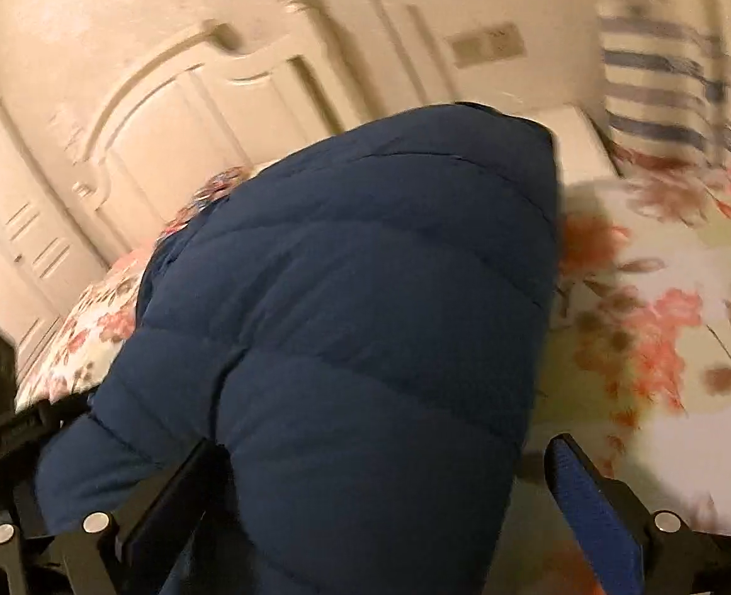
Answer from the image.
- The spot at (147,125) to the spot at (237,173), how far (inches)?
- About 20.6 inches.
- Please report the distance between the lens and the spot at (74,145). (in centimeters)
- About 141.5 centimeters.
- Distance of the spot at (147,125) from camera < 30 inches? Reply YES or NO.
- NO.
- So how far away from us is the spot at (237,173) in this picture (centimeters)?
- About 105.8 centimeters.
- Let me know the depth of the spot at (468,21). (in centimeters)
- About 70.6 centimeters.
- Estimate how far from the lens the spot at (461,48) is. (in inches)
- About 30.0 inches.
